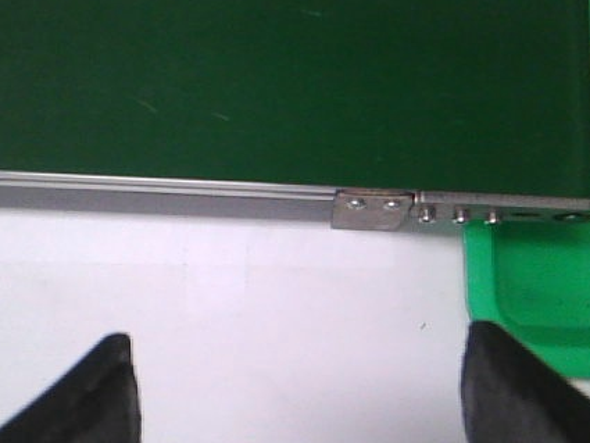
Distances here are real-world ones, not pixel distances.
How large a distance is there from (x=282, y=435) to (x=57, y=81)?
0.628 feet

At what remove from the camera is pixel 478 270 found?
31.7 centimetres

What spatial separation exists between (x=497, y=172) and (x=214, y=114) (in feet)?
0.401

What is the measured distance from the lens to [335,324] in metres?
0.341

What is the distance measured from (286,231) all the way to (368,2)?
0.391ft

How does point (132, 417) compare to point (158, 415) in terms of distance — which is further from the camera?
point (158, 415)

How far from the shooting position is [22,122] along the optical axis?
28.9 cm

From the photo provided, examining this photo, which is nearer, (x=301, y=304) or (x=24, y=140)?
(x=24, y=140)

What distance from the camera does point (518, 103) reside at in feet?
0.962

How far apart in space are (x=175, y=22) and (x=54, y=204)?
0.116 m

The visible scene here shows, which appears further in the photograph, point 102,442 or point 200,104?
point 200,104

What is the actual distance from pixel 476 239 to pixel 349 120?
8.5cm

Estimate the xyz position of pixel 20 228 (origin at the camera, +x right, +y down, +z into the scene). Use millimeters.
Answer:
(-139, 3, 347)

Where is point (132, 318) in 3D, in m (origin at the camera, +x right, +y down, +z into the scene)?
(-0.080, 0.048, 0.340)

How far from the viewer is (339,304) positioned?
1.124ft

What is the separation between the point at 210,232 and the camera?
0.348 meters

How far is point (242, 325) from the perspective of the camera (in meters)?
0.340

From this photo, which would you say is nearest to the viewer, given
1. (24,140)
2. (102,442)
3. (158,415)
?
(102,442)

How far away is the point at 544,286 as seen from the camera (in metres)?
0.344

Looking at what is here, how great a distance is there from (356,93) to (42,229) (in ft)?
0.569

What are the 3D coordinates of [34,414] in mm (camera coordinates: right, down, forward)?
(-32, 24, 86)

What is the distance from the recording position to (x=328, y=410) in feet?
1.090

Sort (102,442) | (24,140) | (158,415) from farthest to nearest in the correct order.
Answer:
(158,415) → (24,140) → (102,442)
